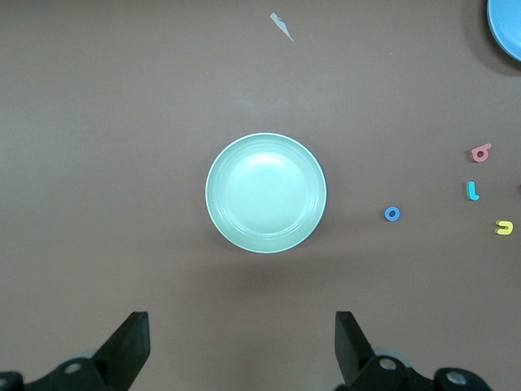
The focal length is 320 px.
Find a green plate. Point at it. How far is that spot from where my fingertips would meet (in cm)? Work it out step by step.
Where the fingertips would meet: at (243, 318), depth ≈ 16.4 cm
Green plate: at (266, 193), depth ≈ 53.5 cm
Ahead = object depth - fingertip depth = 53.5 - 16.4 = 37.1 cm
Right of the fingertips ≈ 1.6 cm
Down from the fingertips ≈ -7.2 cm
Straight-line distance = √(ahead² + right² + down²) = √(37.1² + 1.6² + (-7.2)²) = 37.8 cm
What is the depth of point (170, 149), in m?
0.535
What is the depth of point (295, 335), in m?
0.569
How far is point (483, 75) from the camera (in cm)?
50.5
